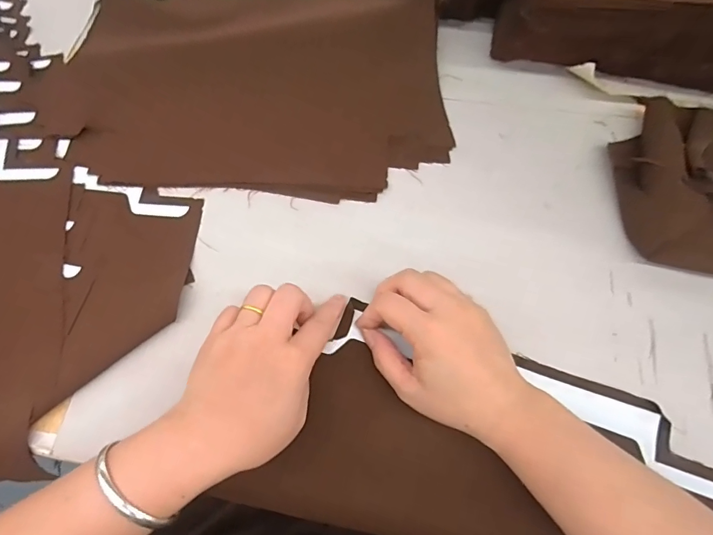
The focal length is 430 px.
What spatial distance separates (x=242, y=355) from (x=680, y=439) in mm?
307

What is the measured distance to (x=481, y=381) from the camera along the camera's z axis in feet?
0.890

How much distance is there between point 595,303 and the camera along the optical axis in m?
0.354

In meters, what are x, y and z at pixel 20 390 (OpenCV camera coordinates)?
(-0.240, 0.088, 0.289)

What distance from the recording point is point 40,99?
0.394 m

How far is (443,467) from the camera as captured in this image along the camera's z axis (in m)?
0.288

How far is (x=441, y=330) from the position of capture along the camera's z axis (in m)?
0.277

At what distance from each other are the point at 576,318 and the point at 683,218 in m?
0.118

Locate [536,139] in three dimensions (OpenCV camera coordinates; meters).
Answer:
(0.167, -0.120, 0.414)

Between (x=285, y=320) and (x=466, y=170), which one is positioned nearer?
(x=285, y=320)

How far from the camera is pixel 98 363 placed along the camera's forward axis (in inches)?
12.04

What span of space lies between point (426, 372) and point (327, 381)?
79mm

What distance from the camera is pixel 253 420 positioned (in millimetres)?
253

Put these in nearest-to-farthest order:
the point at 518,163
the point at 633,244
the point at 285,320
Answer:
the point at 285,320 < the point at 633,244 < the point at 518,163

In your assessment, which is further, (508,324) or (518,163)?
(518,163)

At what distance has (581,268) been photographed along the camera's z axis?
0.361m

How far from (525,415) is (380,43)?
0.371 m

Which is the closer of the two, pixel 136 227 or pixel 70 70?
pixel 136 227

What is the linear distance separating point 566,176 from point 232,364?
326 millimetres

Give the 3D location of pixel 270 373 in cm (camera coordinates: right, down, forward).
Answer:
(-5.4, 6.6, 26.3)

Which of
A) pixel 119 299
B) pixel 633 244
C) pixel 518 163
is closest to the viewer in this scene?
pixel 119 299

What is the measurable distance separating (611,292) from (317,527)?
1.222ft

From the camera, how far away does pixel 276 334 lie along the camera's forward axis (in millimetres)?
279
